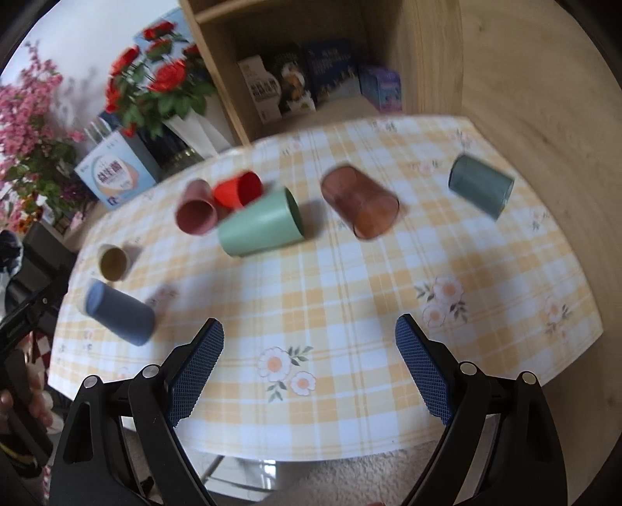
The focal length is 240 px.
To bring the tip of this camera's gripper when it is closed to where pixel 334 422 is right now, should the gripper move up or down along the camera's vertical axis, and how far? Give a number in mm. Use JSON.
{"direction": "down", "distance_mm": 123}

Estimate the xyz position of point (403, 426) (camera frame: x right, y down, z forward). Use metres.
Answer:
(0.092, 0.160, 0.175)

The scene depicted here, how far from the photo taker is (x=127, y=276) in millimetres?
386

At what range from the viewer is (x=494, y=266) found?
23.7 cm

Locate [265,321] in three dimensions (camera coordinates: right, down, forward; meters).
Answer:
(-0.049, 0.073, 0.273)

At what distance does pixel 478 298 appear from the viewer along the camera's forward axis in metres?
0.223

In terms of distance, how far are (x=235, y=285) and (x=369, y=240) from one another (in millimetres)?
186

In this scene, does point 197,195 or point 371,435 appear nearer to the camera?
point 371,435

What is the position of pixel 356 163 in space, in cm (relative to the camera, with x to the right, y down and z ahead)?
(8.7, -16.9, 39.8)

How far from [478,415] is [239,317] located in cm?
27.4

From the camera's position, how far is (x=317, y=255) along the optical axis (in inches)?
12.13

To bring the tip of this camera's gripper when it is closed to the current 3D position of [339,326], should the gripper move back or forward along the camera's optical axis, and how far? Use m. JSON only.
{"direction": "forward", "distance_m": 0.121}

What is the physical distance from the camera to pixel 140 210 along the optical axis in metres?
0.516

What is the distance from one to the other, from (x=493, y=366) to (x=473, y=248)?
15.2cm

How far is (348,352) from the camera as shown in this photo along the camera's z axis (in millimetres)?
232

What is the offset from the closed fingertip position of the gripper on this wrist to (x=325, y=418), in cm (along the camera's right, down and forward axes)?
(1.7, 12.0, 6.9)

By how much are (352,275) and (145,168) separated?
0.696 meters

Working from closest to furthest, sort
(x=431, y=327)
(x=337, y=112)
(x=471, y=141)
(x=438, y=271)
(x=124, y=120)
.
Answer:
1. (x=431, y=327)
2. (x=438, y=271)
3. (x=124, y=120)
4. (x=471, y=141)
5. (x=337, y=112)

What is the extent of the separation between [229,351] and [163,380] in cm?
21.1

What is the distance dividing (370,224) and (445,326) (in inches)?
6.01

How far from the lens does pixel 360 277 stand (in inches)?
10.89

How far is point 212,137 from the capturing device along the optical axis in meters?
0.482

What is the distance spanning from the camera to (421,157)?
37.7 centimetres

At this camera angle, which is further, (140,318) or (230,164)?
(230,164)

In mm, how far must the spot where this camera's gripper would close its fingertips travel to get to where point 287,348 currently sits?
137

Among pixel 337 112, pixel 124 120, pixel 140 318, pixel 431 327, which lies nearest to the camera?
pixel 431 327
